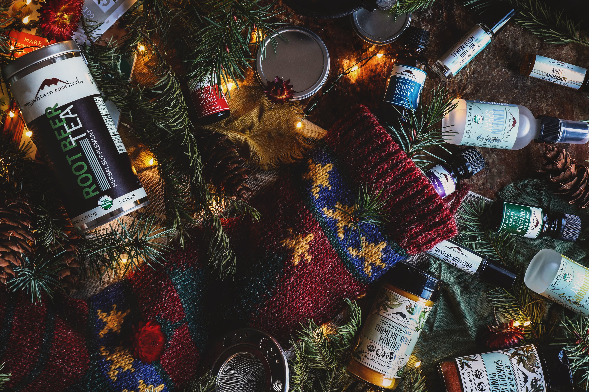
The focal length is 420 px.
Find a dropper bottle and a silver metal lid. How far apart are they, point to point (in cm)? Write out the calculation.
Dropper bottle: pixel (532, 221), depth ≈ 34.9 cm
Silver metal lid: pixel (294, 60), depth ≈ 34.4 cm
Gap across the image ≈ 24.1 cm
Depth gap = 34.9 - 34.4 = 0.5 cm
Distance = sqrt(gap across the image^2 + depth gap^2) = sqrt(24.1^2 + 0.5^2) = 24.1 cm
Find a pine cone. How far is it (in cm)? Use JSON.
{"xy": [224, 165], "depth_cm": 30.6}
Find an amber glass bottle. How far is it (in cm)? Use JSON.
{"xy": [404, 78], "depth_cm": 32.5}
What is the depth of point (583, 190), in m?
0.347
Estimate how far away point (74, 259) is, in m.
0.289
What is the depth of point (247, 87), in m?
0.347
